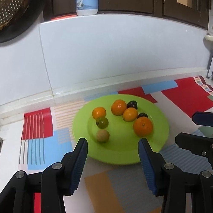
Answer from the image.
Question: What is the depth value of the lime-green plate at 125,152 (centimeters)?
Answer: 23.5

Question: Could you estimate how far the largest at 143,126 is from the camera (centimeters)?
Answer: 25.3

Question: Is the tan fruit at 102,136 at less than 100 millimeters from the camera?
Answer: No.

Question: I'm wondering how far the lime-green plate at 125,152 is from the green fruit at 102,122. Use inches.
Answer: 3.3

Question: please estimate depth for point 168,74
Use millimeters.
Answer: 440

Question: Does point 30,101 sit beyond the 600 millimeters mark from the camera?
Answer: No.

